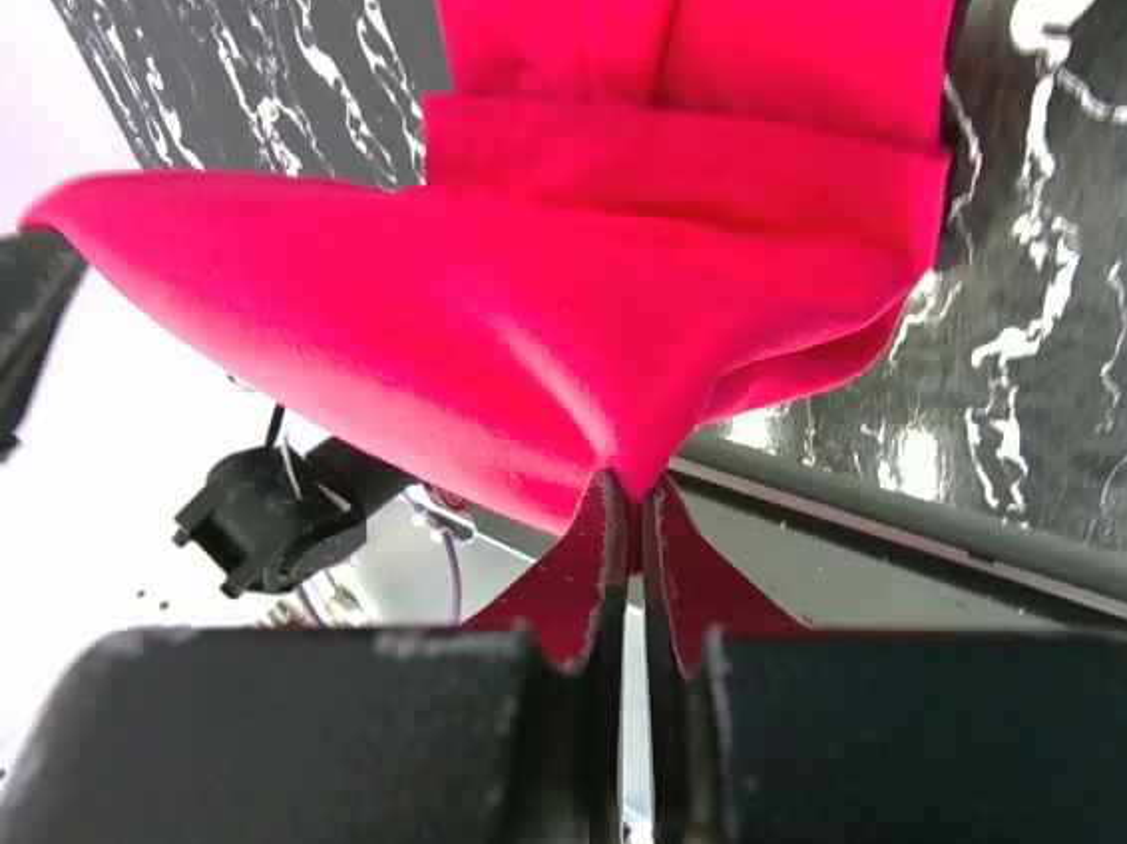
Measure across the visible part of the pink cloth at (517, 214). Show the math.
Real size ~ 27.5 cm
Endpoints: (30, 214), (940, 214)
Size in the image = 940 - 30 = 910 px
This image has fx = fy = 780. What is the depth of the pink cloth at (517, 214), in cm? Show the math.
Distance from the camera = focal length * real size / size in the image = 780 * 27.5 / 910 = 23.6 cm
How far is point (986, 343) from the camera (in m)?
0.26
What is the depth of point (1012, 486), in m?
0.28
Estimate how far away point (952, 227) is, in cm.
24.6
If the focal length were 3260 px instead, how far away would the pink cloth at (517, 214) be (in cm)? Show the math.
Distance from the camera = focal length * real size / size in the image = 3260 * 27.5 / 910 = 98.5 cm
